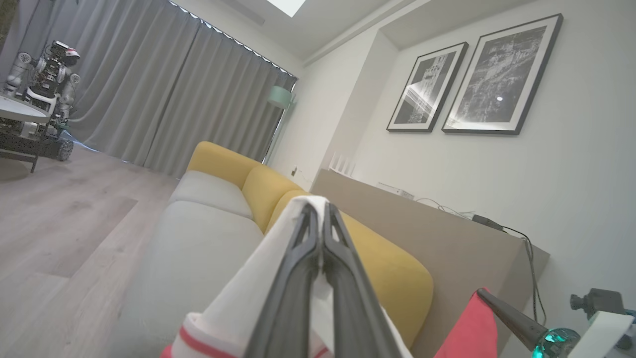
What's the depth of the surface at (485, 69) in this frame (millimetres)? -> 1270 mm from the camera.
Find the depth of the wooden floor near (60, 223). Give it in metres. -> It's 1.253 m away.
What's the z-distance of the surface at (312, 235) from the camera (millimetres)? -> Approximately 82 mm.
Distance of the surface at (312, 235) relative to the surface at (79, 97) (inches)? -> Roughly 146.7 in in a straight line.
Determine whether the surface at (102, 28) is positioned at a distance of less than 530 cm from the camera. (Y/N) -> Y
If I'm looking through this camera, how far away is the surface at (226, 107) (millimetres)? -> Maybe 3296 mm.
